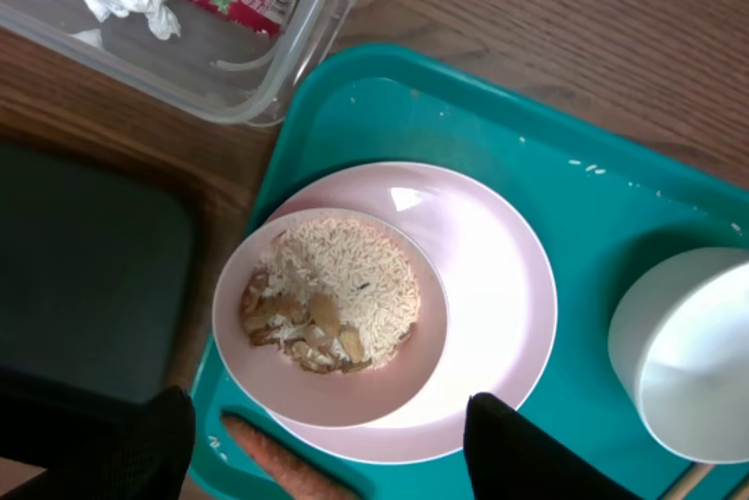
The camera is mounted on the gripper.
[request] fingers -> the carrot at 297,478: lateral, vertical, depth? (Unit: cm)
[reply] Left by 2.1 cm / down by 18.9 cm / forward by 12.6 cm.
[request] How far is the teal serving tray at 387,104 beyond where the jaws currently end, along the gripper axis? (Unit: cm)
[reply] 18.8 cm.
[request] Robot self-check: advance 30 cm in gripper direction; still short of the pinkish-white plate at 473,235? Answer yes or no.
[reply] No.
[request] Where is the teal serving tray at 387,104 vertically relative to where my hand is pointing, in the wrist camera image? (Unit: cm)
[reply] Up by 3.6 cm.
[request] The white bowl at 692,324 closer than 50 cm to the fingertips? Answer yes or no.
[reply] Yes.
[request] Where is the pinkish-white plate at 473,235 left-right relative to the gripper fingers, and how far? (Unit: cm)
[reply] Right by 8.2 cm.
